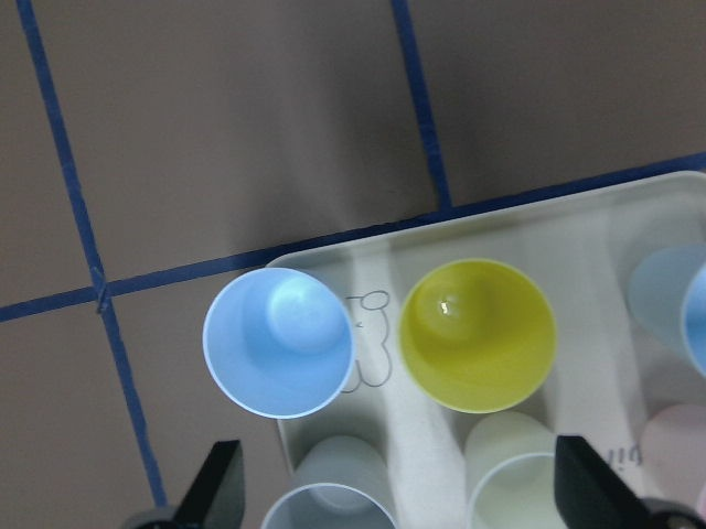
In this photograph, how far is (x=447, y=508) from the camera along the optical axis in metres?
0.337

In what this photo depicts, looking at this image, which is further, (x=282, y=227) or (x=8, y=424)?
(x=8, y=424)

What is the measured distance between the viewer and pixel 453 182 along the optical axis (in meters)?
0.324

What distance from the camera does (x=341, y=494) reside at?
315 millimetres

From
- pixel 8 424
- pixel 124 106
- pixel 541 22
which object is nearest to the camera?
pixel 541 22

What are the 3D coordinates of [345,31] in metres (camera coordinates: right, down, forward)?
(-0.006, -0.147, 0.320)

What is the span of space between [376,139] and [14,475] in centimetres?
34.7

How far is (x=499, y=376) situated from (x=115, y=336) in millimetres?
252

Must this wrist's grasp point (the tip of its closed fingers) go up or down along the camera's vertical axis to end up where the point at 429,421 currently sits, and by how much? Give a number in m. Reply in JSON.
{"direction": "down", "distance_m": 0.044}

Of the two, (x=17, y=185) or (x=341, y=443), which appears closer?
(x=341, y=443)

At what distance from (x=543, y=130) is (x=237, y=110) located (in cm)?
19.3

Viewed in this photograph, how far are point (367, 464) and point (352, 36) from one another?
26.0 centimetres

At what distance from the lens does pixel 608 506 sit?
0.114 meters

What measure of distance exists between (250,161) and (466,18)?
0.528ft

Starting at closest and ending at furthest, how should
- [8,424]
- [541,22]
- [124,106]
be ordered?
[541,22], [124,106], [8,424]

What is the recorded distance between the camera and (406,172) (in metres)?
0.325

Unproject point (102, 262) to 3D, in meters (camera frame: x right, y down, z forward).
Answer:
(-0.171, -0.003, 0.344)

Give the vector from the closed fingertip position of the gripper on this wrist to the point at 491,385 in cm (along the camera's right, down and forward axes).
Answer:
(5.7, 0.3, 10.1)

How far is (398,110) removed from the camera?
32.2 cm

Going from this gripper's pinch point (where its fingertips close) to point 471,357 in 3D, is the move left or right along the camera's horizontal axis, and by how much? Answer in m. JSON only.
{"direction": "right", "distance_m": 0.053}

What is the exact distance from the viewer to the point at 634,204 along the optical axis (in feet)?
1.023

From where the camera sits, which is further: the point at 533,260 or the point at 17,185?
the point at 17,185

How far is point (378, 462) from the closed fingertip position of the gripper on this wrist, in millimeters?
168

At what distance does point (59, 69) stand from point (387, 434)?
12.68 inches

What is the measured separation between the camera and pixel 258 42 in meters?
0.324

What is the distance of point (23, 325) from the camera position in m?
0.352

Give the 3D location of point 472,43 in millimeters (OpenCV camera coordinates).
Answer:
(72, -138, 316)
